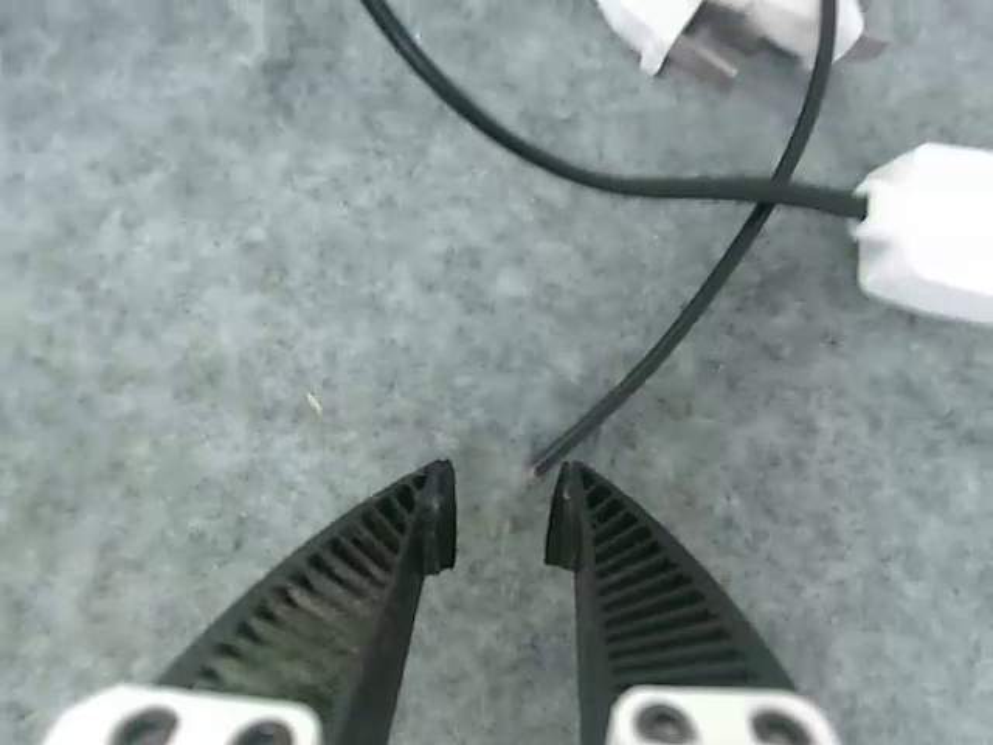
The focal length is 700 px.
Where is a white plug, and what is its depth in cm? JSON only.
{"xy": [925, 232], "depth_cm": 13.7}
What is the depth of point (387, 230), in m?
0.146
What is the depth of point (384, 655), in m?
0.092
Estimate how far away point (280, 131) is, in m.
0.145
